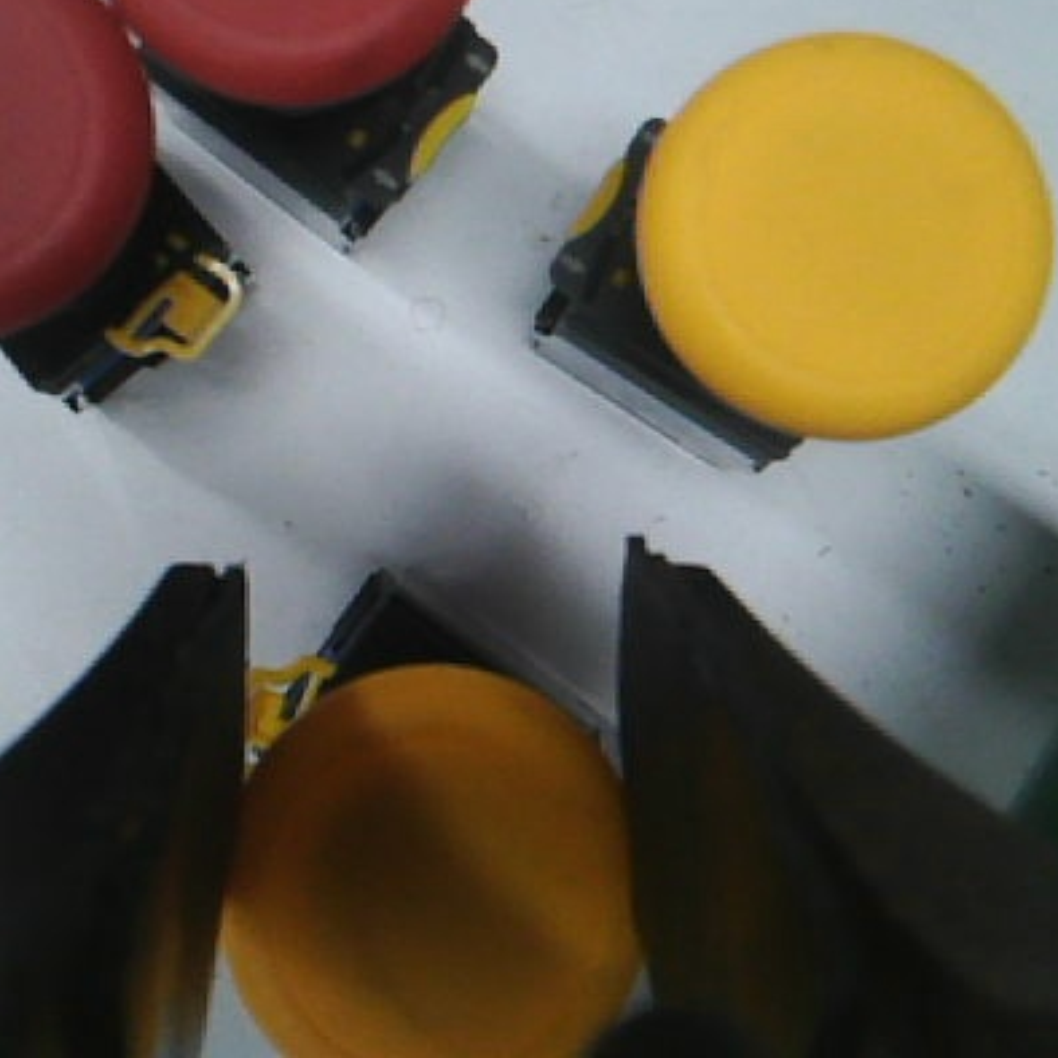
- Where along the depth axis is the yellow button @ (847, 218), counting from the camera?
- Maybe 122 millimeters.
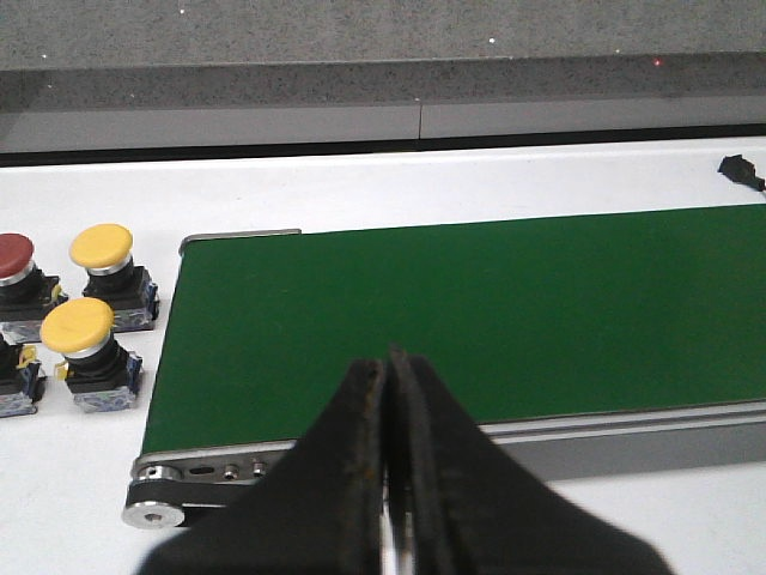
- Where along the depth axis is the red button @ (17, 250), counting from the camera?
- Maybe 372 millimeters.
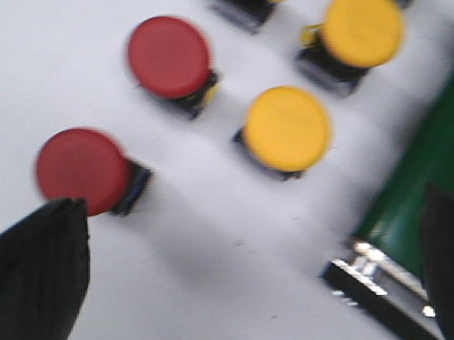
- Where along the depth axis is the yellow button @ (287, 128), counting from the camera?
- Maybe 224 millimeters.
